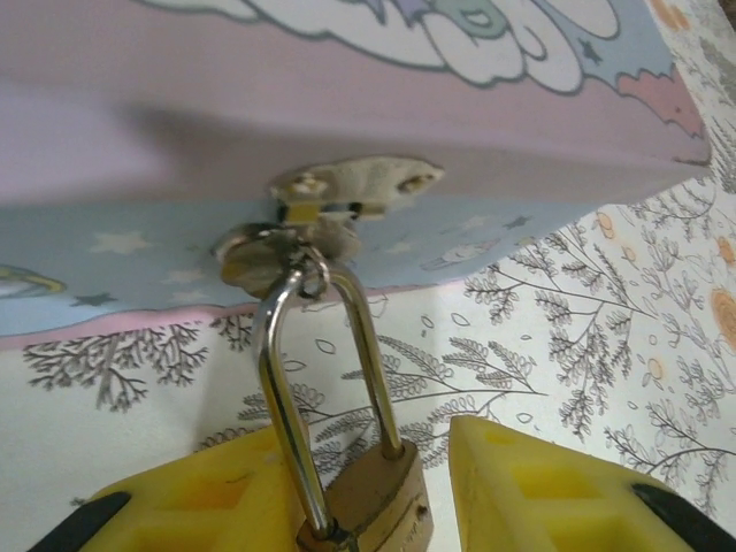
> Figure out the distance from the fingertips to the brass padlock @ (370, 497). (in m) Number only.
0.011
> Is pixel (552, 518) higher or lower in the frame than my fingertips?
lower
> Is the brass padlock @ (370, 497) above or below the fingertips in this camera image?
below
